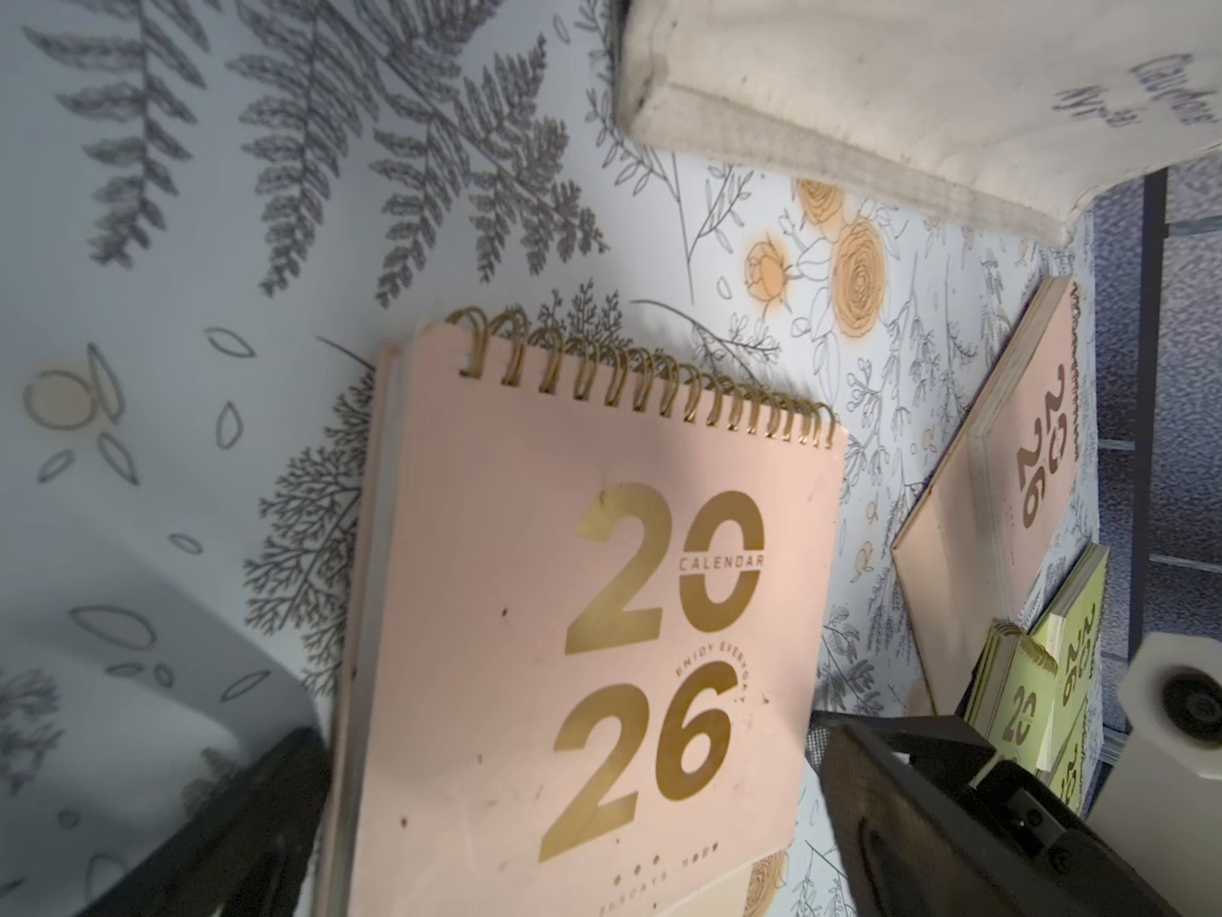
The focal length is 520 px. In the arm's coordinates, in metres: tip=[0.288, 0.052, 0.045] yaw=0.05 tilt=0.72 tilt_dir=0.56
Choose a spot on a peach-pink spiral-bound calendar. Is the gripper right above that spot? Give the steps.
Peach-pink spiral-bound calendar: at (598, 536)
Going straight down, the gripper lands at: (523, 704)
Gap right in the image ≈ 0.019 m
Gap up in the image ≈ 0.030 m
Image right, in the arm's axes = (cos(yaw), sin(yaw)) = (cos(0.05), sin(0.05)) = (0.999, 0.050)
Image up, in the arm's axes = (-sin(yaw), cos(yaw)) = (-0.050, 0.999)
Move = gap right × image right + gap up × image up = 0.019 × (0.999, 0.050) + 0.030 × (-0.050, 0.999) = (0.017, 0.031) m
New position = tip + move = (0.288, 0.052) + (0.017, 0.031) = (0.305, 0.083) m
Distance to move = √(0.017² + 0.031²) = 0.035 m
Lined up (within 0.02 m)? 0.035 ≥ 0.02, so no
